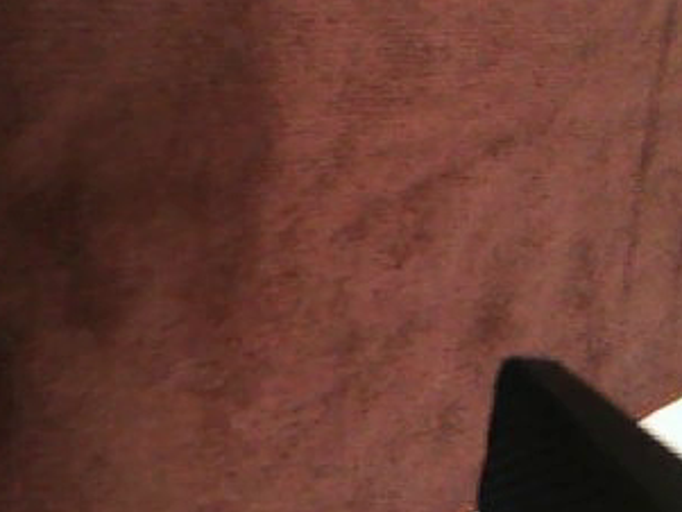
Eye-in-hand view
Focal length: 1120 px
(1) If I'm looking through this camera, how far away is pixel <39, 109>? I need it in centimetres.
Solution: Somewhere near 12.5 centimetres.
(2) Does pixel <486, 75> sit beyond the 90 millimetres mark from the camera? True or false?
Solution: True.
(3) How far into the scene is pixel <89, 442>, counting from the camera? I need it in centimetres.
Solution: 14.5 centimetres.
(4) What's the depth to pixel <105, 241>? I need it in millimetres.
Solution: Somewhere near 138 millimetres.
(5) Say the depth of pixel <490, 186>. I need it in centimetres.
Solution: The camera is 20.7 centimetres from pixel <490, 186>.
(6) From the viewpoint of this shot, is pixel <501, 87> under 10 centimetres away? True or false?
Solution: False.
